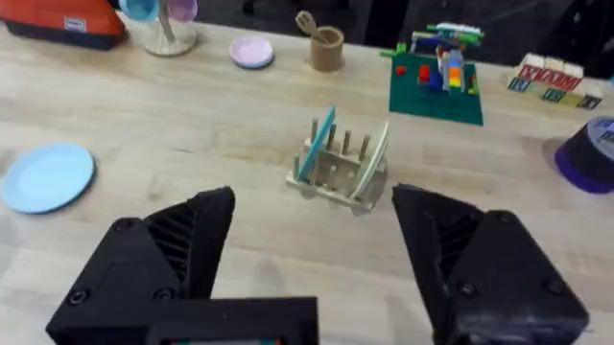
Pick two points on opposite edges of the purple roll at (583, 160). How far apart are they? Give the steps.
Actual size ≈ 9.6 cm
Endpoints: (583, 126), (583, 190)
Size in the image = 190 − 126 = 64 px
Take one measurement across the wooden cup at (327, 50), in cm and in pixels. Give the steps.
Actual size ≈ 7.9 cm
Endpoints: (327, 26), (327, 71)
Size in the image = 71 − 26 = 45 px
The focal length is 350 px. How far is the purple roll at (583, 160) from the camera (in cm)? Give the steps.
Distance = focal length × actual size ÷ size in the image = 350 × 9.6 ÷ 64 = 52.5 cm
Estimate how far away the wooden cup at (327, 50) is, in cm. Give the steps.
Distance = focal length × actual size ÷ size in the image = 350 × 7.9 ÷ 45 = 61.4 cm
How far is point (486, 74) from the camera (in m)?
0.670
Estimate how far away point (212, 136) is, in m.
0.549
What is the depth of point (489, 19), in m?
2.190
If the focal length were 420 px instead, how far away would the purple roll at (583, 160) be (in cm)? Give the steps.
Distance = focal length × actual size ÷ size in the image = 420 × 9.6 ÷ 64 = 63.0 cm
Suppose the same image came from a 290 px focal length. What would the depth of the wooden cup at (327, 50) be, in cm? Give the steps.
Distance = focal length × actual size ÷ size in the image = 290 × 7.9 ÷ 45 = 50.9 cm
